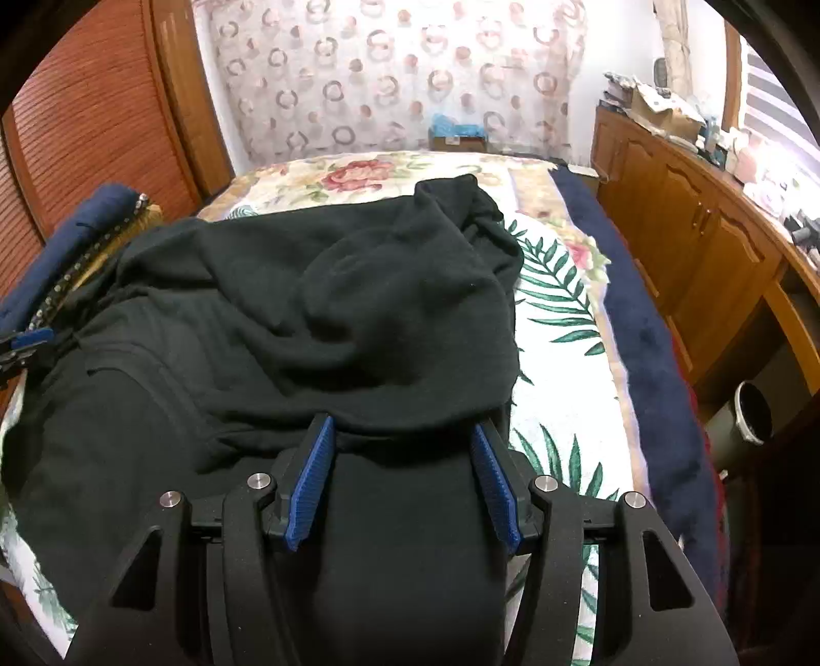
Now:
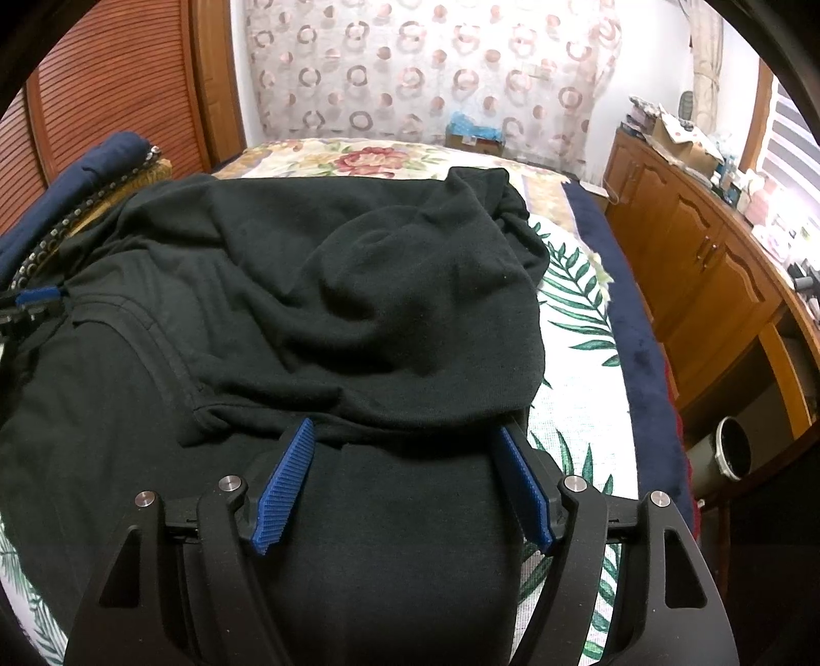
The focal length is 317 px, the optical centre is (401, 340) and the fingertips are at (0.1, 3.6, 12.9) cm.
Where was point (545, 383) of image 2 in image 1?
[525, 380]
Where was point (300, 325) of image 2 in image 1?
[291, 353]
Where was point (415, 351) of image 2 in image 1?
[393, 364]
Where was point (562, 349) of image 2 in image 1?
[543, 344]
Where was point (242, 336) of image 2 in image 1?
[241, 369]
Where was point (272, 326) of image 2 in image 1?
[266, 356]
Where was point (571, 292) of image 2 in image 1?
[549, 286]
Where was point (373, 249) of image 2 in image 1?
[346, 275]
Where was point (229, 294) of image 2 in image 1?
[226, 331]
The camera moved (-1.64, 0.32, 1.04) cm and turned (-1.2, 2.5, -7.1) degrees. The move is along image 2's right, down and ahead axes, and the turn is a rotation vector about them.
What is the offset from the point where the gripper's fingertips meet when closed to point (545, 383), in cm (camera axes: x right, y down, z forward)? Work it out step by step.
In image 1: (525, 380)
Lens distortion: too large to triangulate
Depth ≈ 13.9 cm
Right of the camera ≈ 6.9 cm
Down from the camera ≈ 2.1 cm
From the fingertips = (right, down, depth) − fingertips = (6.9, 2.1, 13.9) − (0.1, 3.6, 12.9) = (6.8, -1.5, 1.0) cm
Between the fingers? no
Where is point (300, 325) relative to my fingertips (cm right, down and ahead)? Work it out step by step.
In image 1: (291, 353)
Lens distortion: too large to triangulate
Depth ≈ 13.8 cm
Right of the camera = (x − centre x) × depth / focal length = (300 − 401) × 13.8 / 317 = -4.4 cm
Down from the camera = (y − centre y) × depth / focal length = (325 − 340) × 13.8 / 317 = -0.7 cm
From the fingertips = (right, down, depth) − fingertips = (-4.4, -0.7, 13.8) − (0.1, 3.6, 12.9) = (-4.5, -4.3, 0.9) cm
Between the fingers? no
